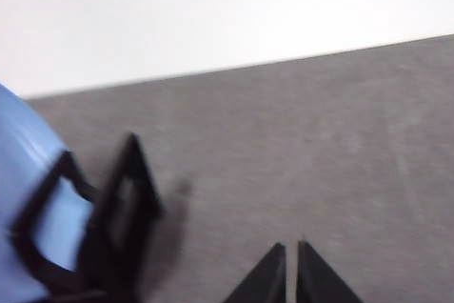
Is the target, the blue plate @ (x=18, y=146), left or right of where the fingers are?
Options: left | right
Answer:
left
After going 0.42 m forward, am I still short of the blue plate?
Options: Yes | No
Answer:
No
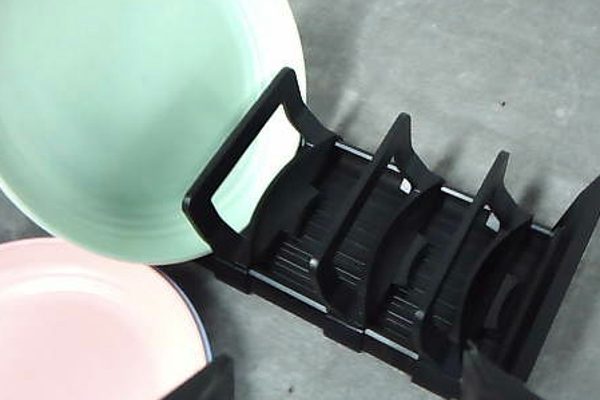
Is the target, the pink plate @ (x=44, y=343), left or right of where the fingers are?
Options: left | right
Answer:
left
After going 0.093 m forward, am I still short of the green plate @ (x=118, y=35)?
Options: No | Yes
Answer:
Yes
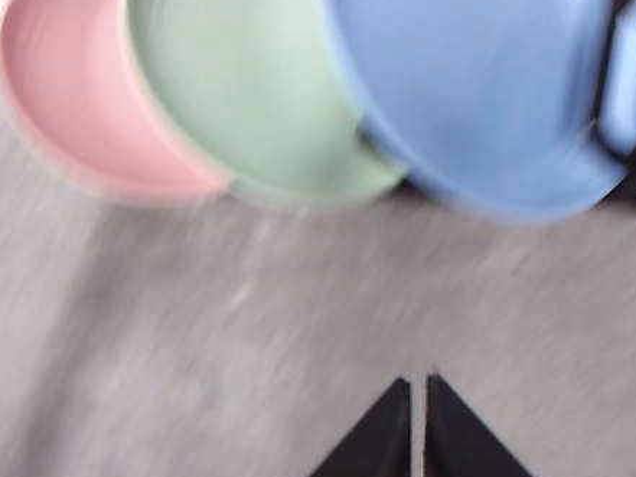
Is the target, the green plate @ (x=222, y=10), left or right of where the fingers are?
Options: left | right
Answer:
left
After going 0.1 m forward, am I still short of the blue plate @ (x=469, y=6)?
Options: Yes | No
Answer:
Yes
